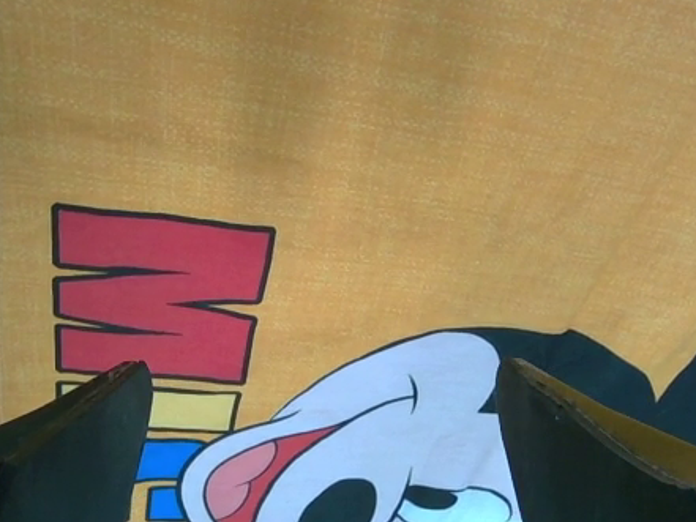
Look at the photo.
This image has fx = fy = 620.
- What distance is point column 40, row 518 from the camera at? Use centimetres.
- around 8.9 centimetres
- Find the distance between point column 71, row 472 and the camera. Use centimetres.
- around 10.0 centimetres
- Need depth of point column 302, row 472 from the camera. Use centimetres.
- around 29.6 centimetres
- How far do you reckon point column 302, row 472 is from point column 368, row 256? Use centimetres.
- around 12.6 centimetres
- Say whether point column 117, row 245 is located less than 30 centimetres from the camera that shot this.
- yes
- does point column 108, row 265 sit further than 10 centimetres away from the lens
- yes
